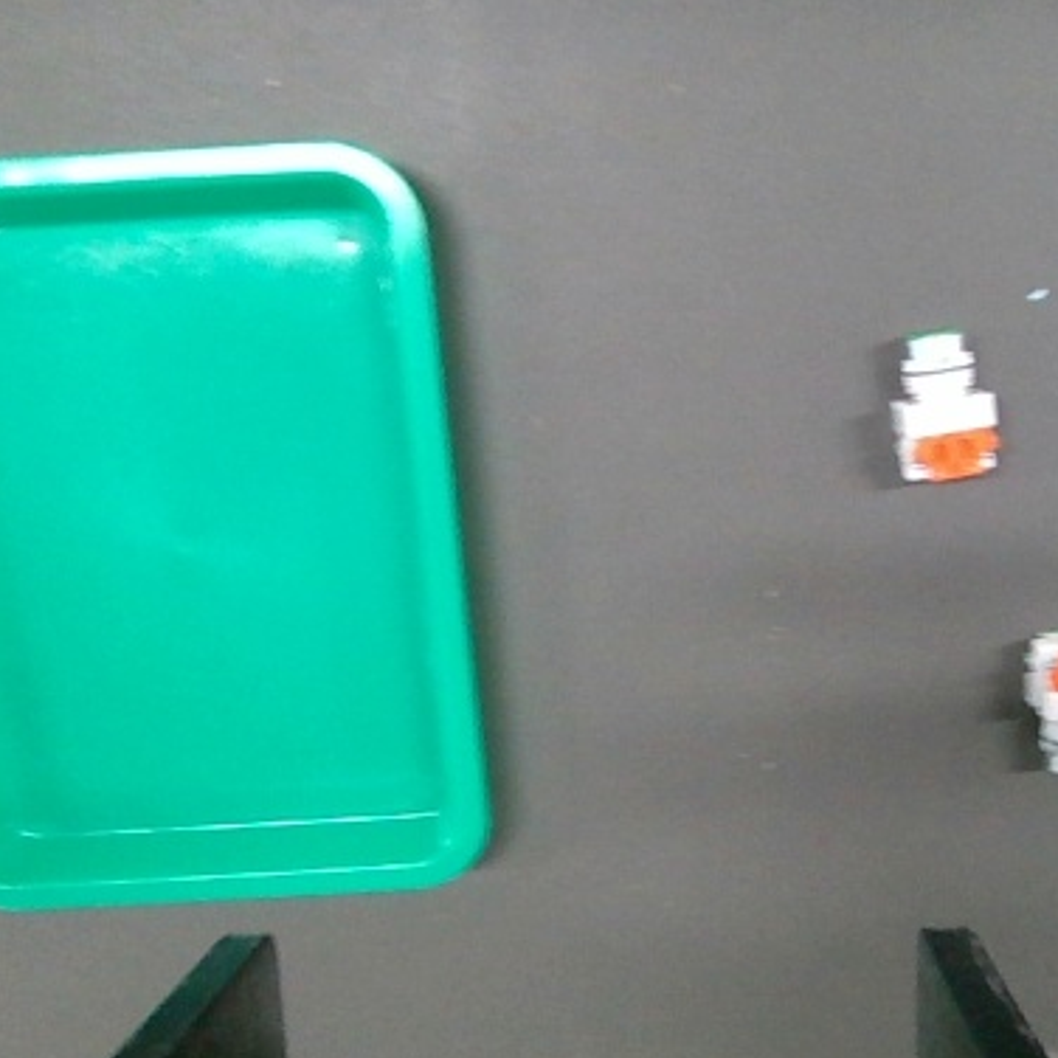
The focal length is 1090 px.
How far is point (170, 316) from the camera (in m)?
0.471
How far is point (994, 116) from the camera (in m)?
0.457
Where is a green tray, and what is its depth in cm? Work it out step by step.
Location: (122, 395)
Endpoints: (89, 155), (167, 900)
Size in the image = √((167 − 89)² + (900 − 155)²) = 749 px
Actual size ≈ 33.2 cm
Depth = focal length × actual size / size in the image = 1090 × 33.2 / 749 = 48.3 cm
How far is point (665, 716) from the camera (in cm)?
52.4
